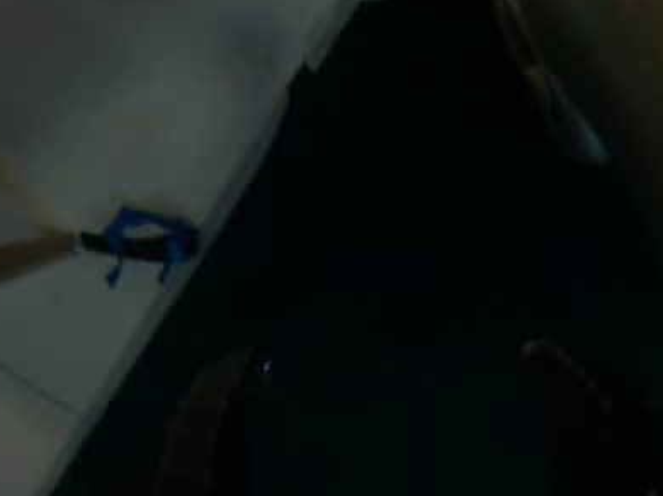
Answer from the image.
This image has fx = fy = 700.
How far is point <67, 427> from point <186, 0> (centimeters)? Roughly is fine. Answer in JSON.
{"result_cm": 44}

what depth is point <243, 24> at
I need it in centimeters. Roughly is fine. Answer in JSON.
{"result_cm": 55}

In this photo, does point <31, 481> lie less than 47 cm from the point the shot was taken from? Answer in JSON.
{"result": false}

